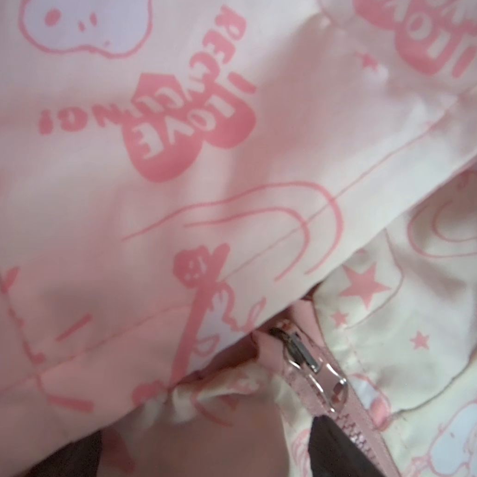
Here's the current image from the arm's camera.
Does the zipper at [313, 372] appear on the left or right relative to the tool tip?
Right
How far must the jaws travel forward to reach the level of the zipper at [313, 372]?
1.3 cm
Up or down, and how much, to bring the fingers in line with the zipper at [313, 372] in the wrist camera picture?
Up 1.0 cm
